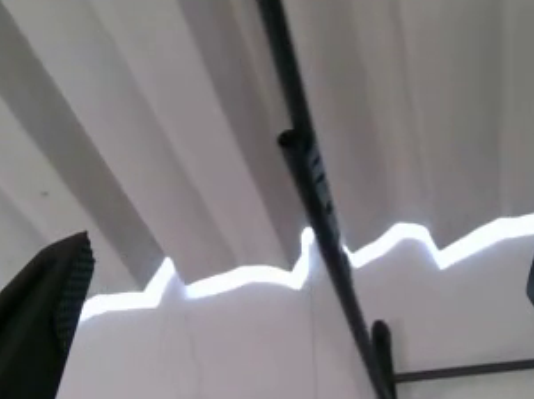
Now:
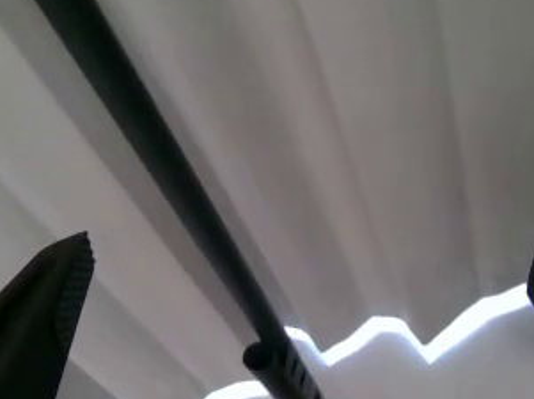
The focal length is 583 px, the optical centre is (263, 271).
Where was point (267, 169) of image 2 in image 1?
[329, 52]
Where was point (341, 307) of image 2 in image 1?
[374, 207]
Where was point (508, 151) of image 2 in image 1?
out of view
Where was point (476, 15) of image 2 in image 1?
out of view
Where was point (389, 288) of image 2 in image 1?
[418, 195]
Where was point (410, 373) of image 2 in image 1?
[423, 275]
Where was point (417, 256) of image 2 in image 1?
[450, 168]
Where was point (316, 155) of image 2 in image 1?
[375, 47]
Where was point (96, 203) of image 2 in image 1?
[178, 51]
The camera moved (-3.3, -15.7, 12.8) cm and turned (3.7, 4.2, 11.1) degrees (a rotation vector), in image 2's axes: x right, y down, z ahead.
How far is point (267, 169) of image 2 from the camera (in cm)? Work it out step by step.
Same point in image 1: (329, 52)
Lens distortion: small
With the camera's turn undone = (329, 52) rotated by (-3.7, -4.2, -11.1) degrees = (247, 90)
Shift in y = 90 - 169 = -79 px
Pixels from centre = 90 - 271 = -181 px
Depth = (focal length × move down - pixels from centre × move ahead) / shift = (583 × (-15.7) - (-181) × 12.8) / (-79) = (-9153.1 - (-2316.8)) / (-79) = -6836.3 / (-79) = 86.5 cm
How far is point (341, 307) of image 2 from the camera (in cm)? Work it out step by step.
Same point in image 1: (374, 207)
Lens distortion: small
With the camera's turn undone = (374, 207) rotated by (-3.7, -4.2, -11.1) degrees = (319, 229)
Shift in y = 229 - 307 = -78 px
Pixels from centre = 229 - 271 = -42 px
Depth = (focal length × move down - pixels from centre × move ahead) / shift = (583 × (-15.7) - (-42) × 12.8) / (-78) = (-9153.1 - (-537.6)) / (-78) = -8615.5 / (-78) = 110.5 cm
